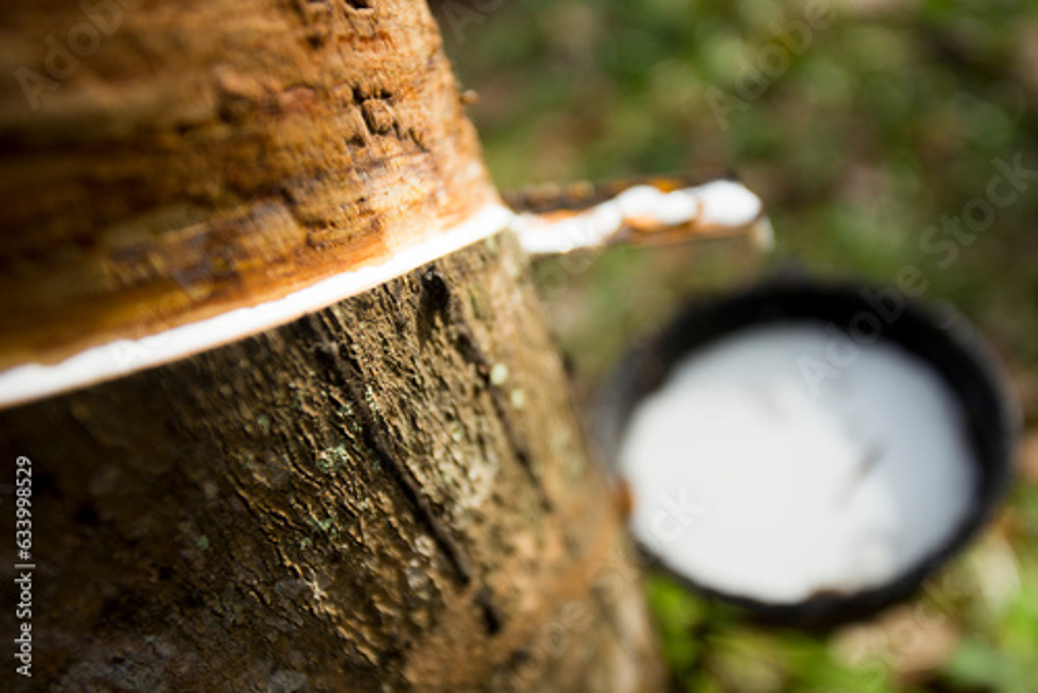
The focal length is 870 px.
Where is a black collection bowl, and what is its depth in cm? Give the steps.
Location: (850, 318)
Edges: (621, 364), (1012, 451)
Apparent size = √((1012 - 621)² + (451 - 364)²) = 401 px
Actual size ≈ 13.5 cm
Depth = focal length · actual size / apparent size = 870 · 13.5 / 401 = 29.3 cm
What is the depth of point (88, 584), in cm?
13.8
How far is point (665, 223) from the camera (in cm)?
19.2
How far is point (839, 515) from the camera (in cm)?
27.7
